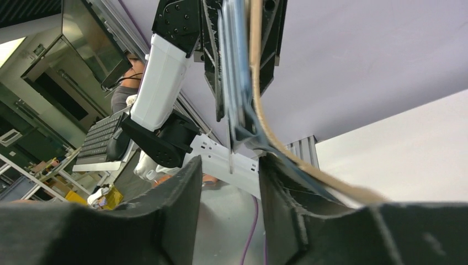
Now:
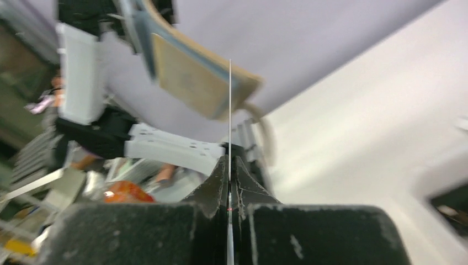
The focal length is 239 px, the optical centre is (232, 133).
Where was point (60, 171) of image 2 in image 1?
[119, 163]
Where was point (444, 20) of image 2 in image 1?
out of view
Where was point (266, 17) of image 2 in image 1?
[358, 29]
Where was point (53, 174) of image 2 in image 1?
[113, 164]
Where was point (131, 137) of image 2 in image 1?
[192, 150]
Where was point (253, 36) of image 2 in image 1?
[337, 48]
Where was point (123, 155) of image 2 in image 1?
[180, 166]
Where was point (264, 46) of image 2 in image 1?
[347, 60]
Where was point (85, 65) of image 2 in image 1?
[161, 73]
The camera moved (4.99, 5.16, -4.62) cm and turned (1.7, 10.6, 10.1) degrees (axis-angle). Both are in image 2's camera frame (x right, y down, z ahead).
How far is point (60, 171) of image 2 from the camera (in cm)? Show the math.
Same point in image 1: (119, 163)
Lens distortion: small
Corrected for the turn = (119, 163) rotated by (-1.7, -10.6, -10.1) degrees = (67, 200)
Shift in y = 200 − 171 = 29 px
Pixels from centre = 200 − 133 = 67 px
Depth = (focal length × move down − pixels from centre × move ahead) / shift = (239 × 5.16 − 67 × (-4.62)) / 29 = (1233.24 − (-309.54)) / 29 = 1542.78 / 29 = 53.2 cm
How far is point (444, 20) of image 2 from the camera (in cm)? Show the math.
Same point in image 1: out of view, so can't triangulate
Depth by eye ≈ 59.0 cm
